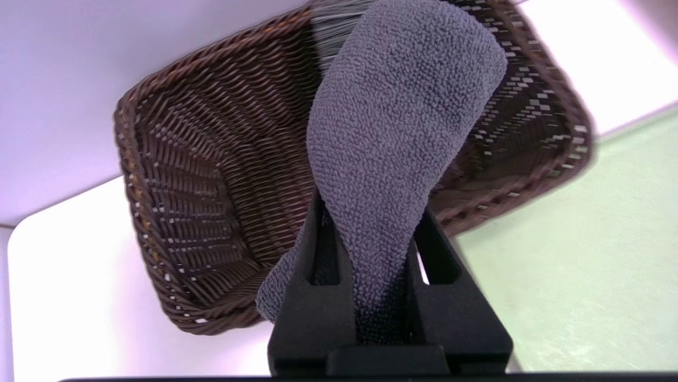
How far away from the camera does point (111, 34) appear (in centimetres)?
22.9

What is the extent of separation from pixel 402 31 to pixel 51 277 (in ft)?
1.41

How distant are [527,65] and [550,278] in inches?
6.64

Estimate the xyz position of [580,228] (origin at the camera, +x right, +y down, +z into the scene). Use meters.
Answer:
(0.203, 0.029, 0.284)

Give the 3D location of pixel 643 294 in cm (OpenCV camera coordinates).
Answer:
(23.7, 7.8, 26.2)

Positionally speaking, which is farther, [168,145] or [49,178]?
[49,178]

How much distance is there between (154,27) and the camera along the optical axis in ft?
0.77

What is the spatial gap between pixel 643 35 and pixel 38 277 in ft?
2.15

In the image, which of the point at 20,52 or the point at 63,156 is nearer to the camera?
the point at 20,52

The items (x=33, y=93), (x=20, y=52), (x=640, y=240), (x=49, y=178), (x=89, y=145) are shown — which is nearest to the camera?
(x=20, y=52)

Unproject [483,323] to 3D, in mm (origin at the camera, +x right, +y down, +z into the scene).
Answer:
(31, 28, 73)

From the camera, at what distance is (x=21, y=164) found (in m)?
0.30

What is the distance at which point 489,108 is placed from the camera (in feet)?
0.90

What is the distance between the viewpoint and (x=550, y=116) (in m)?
0.22

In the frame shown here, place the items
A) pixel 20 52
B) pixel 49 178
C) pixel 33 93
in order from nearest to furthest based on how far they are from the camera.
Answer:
1. pixel 20 52
2. pixel 33 93
3. pixel 49 178

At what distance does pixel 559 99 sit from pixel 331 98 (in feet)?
0.61

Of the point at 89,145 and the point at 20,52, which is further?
the point at 89,145

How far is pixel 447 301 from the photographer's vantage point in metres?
0.08

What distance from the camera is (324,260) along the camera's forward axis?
3.75 inches

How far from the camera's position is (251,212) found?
32.3cm

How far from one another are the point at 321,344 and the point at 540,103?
0.759ft

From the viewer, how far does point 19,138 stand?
10.96 inches

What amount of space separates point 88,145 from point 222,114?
0.13 metres
